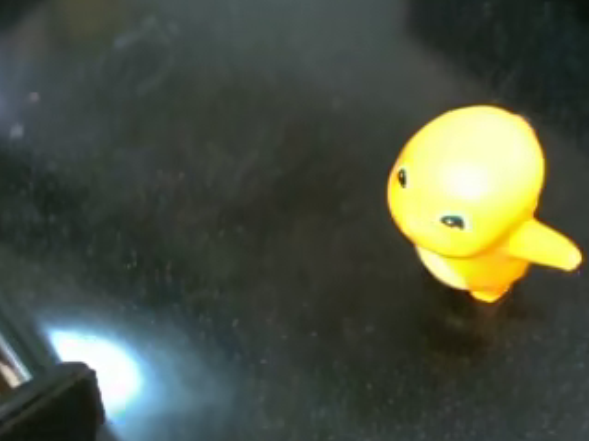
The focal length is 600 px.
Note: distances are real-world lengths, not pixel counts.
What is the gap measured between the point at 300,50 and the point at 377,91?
76 millimetres

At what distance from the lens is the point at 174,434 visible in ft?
1.152

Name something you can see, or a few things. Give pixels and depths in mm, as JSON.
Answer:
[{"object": "orange duck", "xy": [477, 207], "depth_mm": 245}]

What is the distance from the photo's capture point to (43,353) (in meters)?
0.394

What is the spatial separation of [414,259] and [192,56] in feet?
0.819

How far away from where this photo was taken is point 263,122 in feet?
1.448

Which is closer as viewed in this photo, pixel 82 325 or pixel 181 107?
pixel 82 325

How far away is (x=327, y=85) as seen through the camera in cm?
44.5

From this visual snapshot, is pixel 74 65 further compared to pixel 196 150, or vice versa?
pixel 74 65

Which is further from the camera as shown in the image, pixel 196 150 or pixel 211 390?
pixel 196 150

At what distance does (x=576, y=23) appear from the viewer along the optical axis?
16.64 inches

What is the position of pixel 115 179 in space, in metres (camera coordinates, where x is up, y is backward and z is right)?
(0.029, -0.445, -0.128)

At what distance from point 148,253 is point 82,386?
31.5 cm

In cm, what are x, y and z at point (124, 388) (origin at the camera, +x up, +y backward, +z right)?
(-10.2, -37.1, -10.2)

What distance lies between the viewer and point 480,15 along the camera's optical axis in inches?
17.54

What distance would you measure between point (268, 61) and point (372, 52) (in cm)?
8.0

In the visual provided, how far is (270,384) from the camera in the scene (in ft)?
1.155

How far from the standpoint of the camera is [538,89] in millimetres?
405
